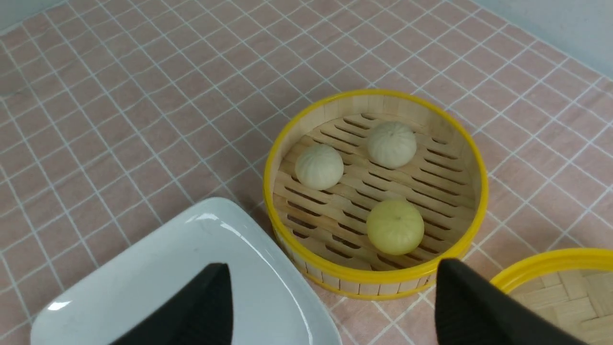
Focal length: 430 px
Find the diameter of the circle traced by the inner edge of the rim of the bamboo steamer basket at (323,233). About 21 centimetres.
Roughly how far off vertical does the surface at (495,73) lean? About 90°.
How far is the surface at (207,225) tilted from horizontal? About 21°.
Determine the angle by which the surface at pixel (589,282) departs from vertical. About 69°.
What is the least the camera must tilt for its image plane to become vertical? About 56°.
